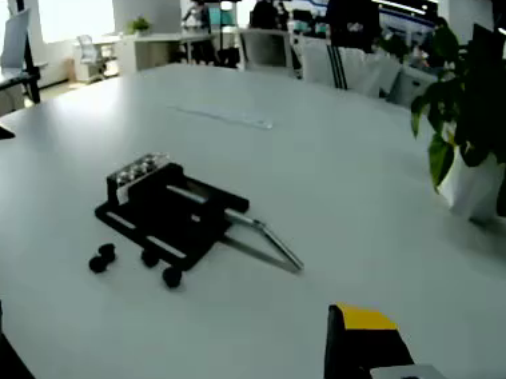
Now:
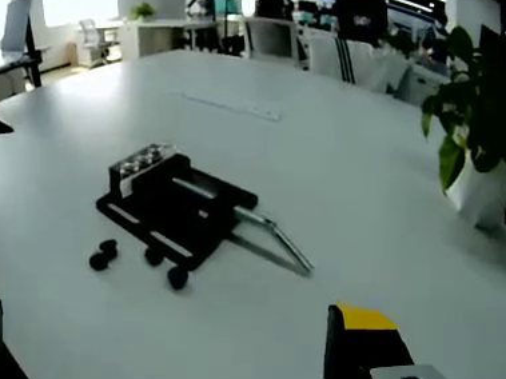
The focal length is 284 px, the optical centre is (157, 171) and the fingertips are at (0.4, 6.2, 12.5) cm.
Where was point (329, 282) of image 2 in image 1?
[318, 278]
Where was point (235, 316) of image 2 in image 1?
[228, 313]
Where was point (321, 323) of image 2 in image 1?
[320, 323]
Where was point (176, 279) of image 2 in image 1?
[171, 279]
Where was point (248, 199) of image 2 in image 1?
[240, 203]
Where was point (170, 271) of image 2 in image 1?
[165, 271]
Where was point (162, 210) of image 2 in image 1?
[157, 215]
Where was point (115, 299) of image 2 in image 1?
[114, 301]
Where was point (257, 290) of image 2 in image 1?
[248, 287]
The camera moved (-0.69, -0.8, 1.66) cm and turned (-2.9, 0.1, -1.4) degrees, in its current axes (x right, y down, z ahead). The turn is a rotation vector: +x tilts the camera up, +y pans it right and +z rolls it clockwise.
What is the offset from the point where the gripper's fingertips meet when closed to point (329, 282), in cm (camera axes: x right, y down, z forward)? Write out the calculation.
Same point in image 1: (318, 278)
Lens distortion: too large to triangulate
Estimated depth: about 22.8 cm
Right of the camera: about 17.0 cm
Down from the camera: about 10.9 cm
From the fingertips = (right, down, depth) - fingertips = (17.0, 10.9, 22.8) - (0.4, 6.2, 12.5) = (16.6, 4.7, 10.3) cm
Between the fingers? no
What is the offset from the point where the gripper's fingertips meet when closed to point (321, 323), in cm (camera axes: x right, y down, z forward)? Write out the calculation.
Same point in image 1: (320, 323)
Lens distortion: too large to triangulate
Estimated depth: about 19.3 cm
Right of the camera: about 14.4 cm
Down from the camera: about 13.3 cm
From the fingertips = (right, down, depth) - fingertips = (14.4, 13.3, 19.3) - (0.4, 6.2, 12.5) = (14.0, 7.1, 6.8) cm
Between the fingers? no
